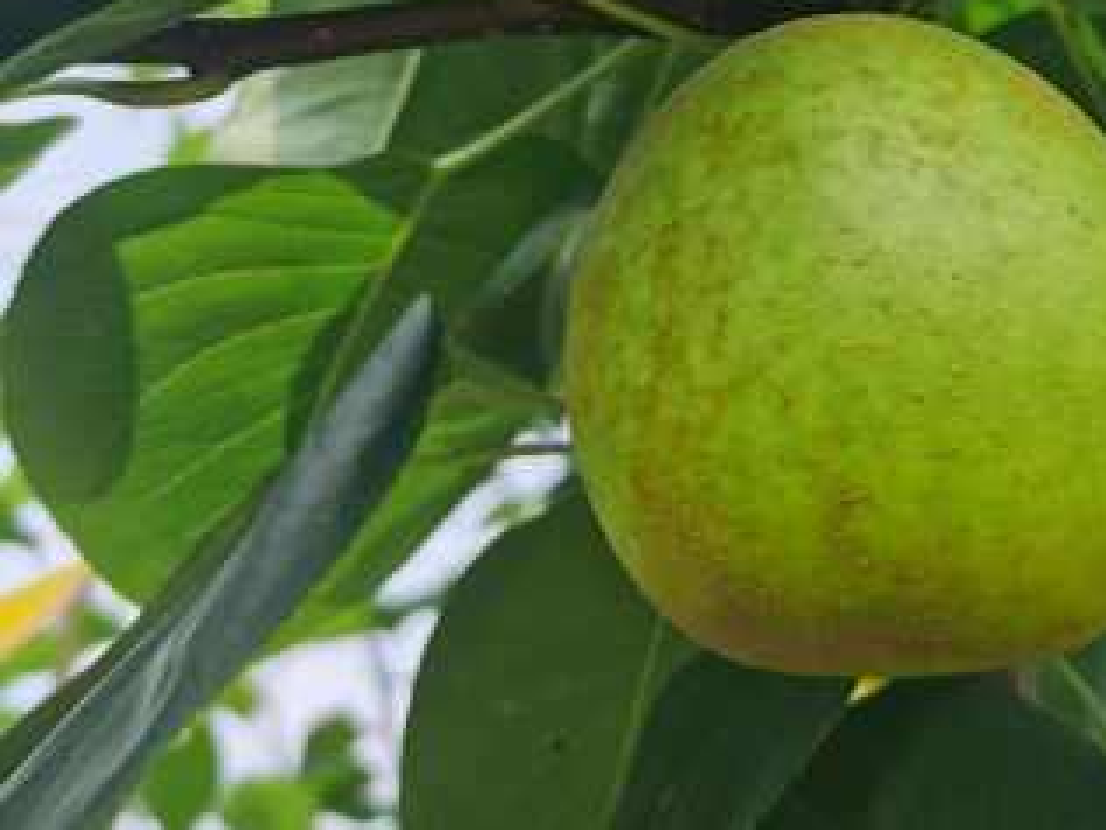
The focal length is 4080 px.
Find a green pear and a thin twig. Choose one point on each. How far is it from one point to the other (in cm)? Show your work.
Green pear: pixel (883, 358), depth ≈ 42.9 cm
Thin twig: pixel (453, 29), depth ≈ 49.2 cm
Difference across the image ≈ 6.2 cm
Depth difference = 49.2 - 42.9 = 6.3 cm
Straight-line distance = √(difference across the image² + depth difference²) = √(6.2² + 6.3²) = 8.8 cm
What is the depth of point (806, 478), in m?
0.427
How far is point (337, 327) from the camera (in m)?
0.557
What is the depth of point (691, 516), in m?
0.433
